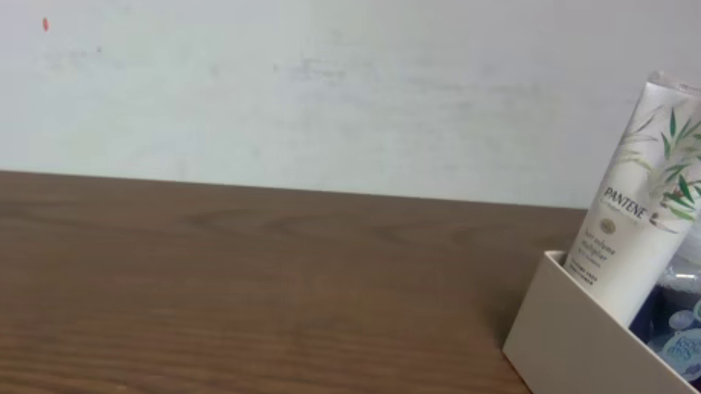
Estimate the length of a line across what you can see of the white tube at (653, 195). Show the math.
Physical span: about 5.2 cm
Endpoints: (610, 167), (693, 221)
Span in the image = sqrt((693 - 610)^2 + (221 - 167)^2) = 99 px
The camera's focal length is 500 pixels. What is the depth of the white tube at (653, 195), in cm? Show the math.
Depth = focal length * physical span / span in the image = 500 * 5.2 / 99 = 26.3 cm
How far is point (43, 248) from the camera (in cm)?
45.3
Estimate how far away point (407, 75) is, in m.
0.551
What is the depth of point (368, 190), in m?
0.624
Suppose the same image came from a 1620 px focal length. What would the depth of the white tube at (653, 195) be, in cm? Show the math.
Depth = focal length * physical span / span in the image = 1620 * 5.2 / 99 = 85.1 cm
